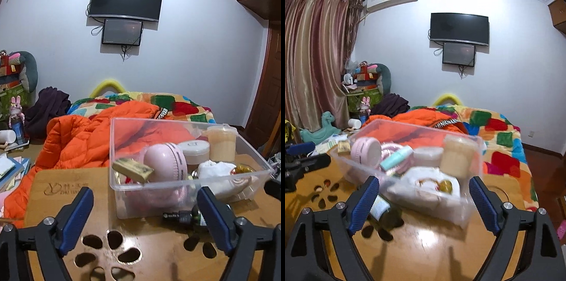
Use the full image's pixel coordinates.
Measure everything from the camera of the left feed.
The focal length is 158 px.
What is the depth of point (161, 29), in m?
1.374
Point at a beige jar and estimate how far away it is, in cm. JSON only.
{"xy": [221, 145], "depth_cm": 26.9}
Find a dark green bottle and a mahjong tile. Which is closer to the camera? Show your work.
Dark green bottle: at (187, 216), depth ≈ 18.1 cm
Mahjong tile: at (133, 170), depth ≈ 15.6 cm
Depths: 15.6 < 18.1
Answer: mahjong tile
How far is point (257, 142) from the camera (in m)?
1.991
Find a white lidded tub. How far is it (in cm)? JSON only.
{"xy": [193, 148], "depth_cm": 27.7}
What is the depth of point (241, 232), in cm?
6.1
